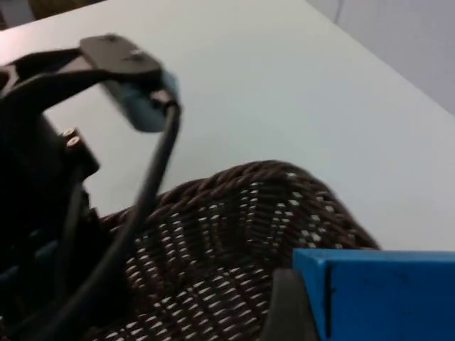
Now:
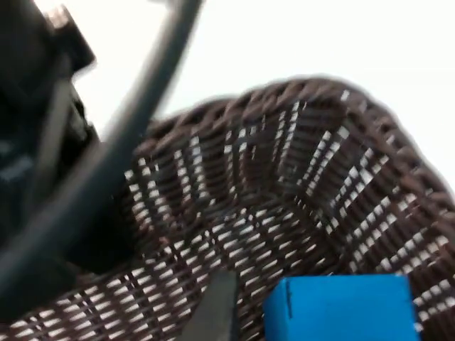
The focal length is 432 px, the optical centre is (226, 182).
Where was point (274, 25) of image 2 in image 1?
[245, 97]
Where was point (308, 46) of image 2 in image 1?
[274, 114]
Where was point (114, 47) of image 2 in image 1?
[105, 120]
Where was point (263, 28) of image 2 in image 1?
[235, 100]
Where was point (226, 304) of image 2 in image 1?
on the gripper
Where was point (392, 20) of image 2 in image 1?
[347, 90]
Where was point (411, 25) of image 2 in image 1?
[363, 94]
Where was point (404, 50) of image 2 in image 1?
[358, 116]
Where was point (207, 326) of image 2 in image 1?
on the gripper
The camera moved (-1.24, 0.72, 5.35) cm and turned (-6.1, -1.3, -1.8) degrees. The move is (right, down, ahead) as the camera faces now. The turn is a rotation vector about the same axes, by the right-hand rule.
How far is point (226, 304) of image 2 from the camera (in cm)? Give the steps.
Match in image 1: it moves with the camera, so can't triangulate
Depth by eye ≈ 9.4 cm
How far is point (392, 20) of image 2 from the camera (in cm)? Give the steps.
Match in image 1: (347, 90)
Lens distortion: small
Corrected for the turn = (347, 90) rotated by (6.1, 1.3, 1.8) degrees = (365, 44)
Shift in x = 365 - 392 = -27 px
Pixels from centre = 365 - 226 = 139 px
Depth = (focal length · move right - pixels from centre · move ahead) / shift = (432 · (-1.24) - 139 · 5.35) / (-27) = (-535.68 - 743.65) / (-27) = -1279.33 / (-27) = 47.4 cm
